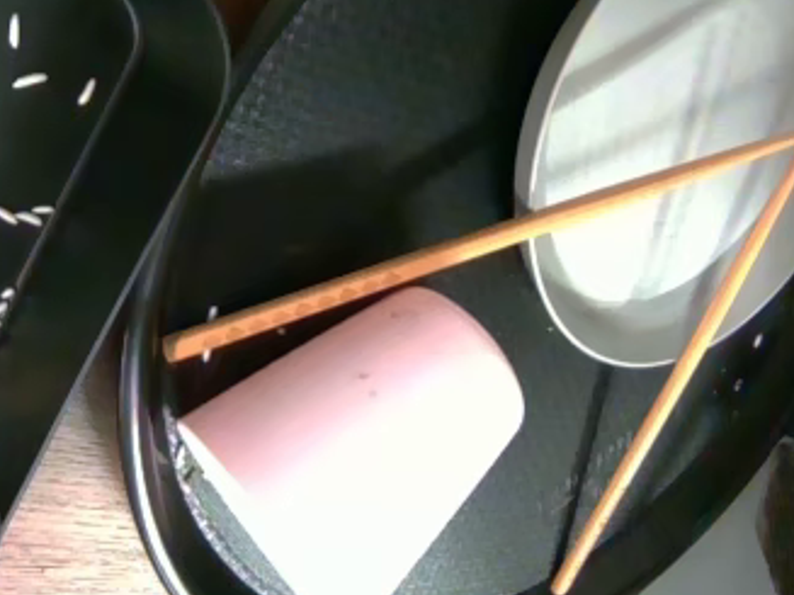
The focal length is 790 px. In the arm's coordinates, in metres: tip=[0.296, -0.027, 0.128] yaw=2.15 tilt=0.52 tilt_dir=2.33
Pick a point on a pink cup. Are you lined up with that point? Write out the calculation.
Pink cup: pixel (346, 448)
Where the gripper would land: (159, 219)
Error right in the image ~ 0.038 m
Error up in the image ~ -0.066 m
Image right, in the arm's axes = (cos(yaw), sin(yaw)) = (cos(2.15), sin(2.15)) = (-0.547, 0.837)
Image up, in the arm's axes = (-sin(yaw), cos(yaw)) = (-0.837, -0.547)
Move = error right * image right + error up * image up = 0.038 * (-0.547, 0.837) + (-0.066) * (-0.837, -0.547) = (0.034, 0.068) m
New position = tip + move = (0.296, -0.027) + (0.034, 0.068) = (0.330, 0.041) m
Distance to move = sqrt(0.034**2 + 0.068**2) = 0.076 m
Lined up (within 0.02 m)? 0.076 >= 0.02, so no
